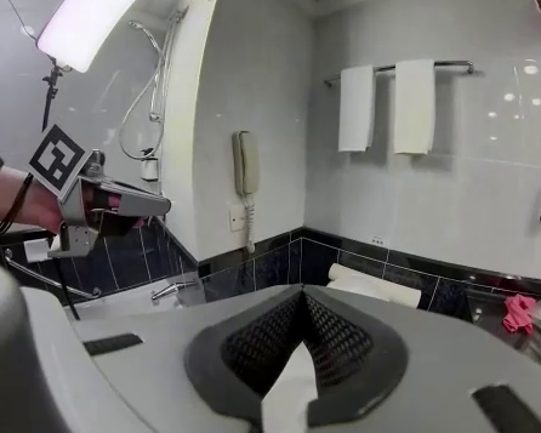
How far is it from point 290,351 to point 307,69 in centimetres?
105.8

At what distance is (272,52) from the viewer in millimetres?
588

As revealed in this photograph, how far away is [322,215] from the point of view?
2.924ft

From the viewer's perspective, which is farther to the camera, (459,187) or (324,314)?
(459,187)

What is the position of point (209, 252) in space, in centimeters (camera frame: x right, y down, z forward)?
(-21.3, 12.7, 63.8)

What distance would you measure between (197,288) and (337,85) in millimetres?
1061

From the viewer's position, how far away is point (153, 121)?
83.1 centimetres

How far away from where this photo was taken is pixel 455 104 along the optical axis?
0.366 metres

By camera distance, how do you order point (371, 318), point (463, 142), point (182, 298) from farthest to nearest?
point (182, 298) > point (463, 142) > point (371, 318)

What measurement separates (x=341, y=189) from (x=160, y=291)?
3.737ft

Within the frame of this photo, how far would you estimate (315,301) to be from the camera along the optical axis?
0.093m

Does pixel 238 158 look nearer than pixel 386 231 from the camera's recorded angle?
Yes

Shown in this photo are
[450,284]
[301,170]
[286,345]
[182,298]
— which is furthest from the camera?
[182,298]

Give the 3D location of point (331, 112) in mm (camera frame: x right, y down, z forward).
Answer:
(276, -489, 737)

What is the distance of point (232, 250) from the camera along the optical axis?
2.310 ft

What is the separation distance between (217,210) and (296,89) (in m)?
0.654

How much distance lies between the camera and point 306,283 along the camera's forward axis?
1.060m

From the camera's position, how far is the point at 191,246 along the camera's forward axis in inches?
25.31

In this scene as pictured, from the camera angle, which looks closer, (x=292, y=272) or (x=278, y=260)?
(x=278, y=260)

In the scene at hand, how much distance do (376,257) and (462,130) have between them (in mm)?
621

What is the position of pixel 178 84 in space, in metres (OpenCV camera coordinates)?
(-0.389, -0.508, 0.604)

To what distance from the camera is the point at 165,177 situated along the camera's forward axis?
2.633ft

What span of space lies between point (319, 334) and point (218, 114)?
2.057ft
